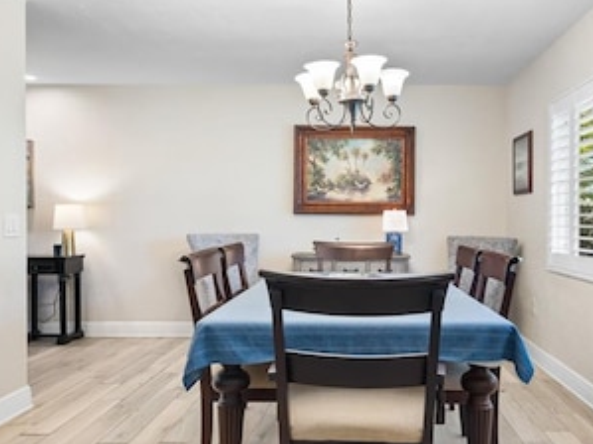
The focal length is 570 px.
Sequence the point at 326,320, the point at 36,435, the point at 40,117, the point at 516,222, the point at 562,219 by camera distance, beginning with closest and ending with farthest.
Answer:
1. the point at 326,320
2. the point at 36,435
3. the point at 562,219
4. the point at 516,222
5. the point at 40,117

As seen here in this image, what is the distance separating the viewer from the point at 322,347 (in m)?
1.89

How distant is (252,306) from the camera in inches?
91.2

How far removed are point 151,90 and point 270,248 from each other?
6.37ft

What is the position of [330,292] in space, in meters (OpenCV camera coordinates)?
(0.10, 0.20, 1.56)

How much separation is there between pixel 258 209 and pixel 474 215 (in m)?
2.13

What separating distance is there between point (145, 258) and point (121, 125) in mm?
1321

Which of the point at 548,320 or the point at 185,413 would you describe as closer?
the point at 185,413

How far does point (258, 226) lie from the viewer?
5647 millimetres

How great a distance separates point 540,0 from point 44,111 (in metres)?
4.70

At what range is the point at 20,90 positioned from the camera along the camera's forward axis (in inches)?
142

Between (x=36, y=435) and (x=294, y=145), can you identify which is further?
(x=294, y=145)

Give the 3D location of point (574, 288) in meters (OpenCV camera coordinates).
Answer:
(1.88, 0.45, 3.61)

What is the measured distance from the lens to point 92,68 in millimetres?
5156

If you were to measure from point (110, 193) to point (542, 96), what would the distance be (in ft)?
13.5

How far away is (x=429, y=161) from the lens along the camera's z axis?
5.46 m

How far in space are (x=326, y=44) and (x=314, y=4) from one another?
0.77 meters

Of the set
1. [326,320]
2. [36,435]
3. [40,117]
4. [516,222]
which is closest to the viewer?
[326,320]

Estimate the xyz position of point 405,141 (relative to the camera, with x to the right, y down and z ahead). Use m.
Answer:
(1.09, -0.78, 5.45)

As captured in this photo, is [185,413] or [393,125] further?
[393,125]

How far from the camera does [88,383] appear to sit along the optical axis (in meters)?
4.06

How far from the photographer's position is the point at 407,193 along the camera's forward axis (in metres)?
5.43

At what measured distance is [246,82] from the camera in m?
5.51
